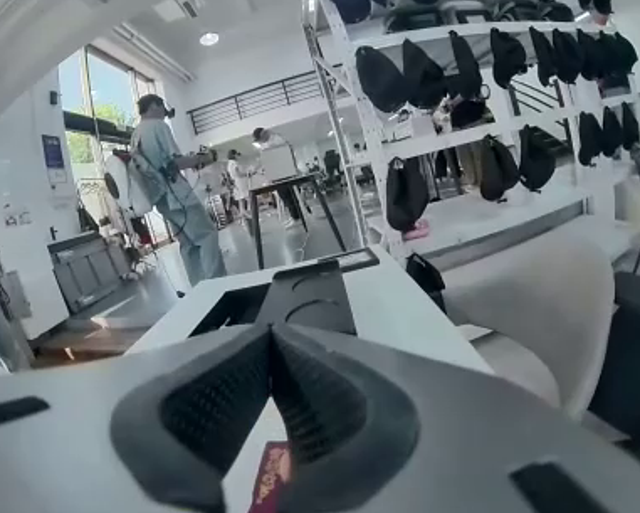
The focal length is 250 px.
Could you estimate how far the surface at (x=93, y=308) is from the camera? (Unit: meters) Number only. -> 1.94
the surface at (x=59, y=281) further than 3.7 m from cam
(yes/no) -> No
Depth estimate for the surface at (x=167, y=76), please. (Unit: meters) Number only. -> 3.92
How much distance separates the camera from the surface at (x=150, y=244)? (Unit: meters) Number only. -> 3.42
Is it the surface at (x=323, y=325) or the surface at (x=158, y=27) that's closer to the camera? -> surface at (x=323, y=325)
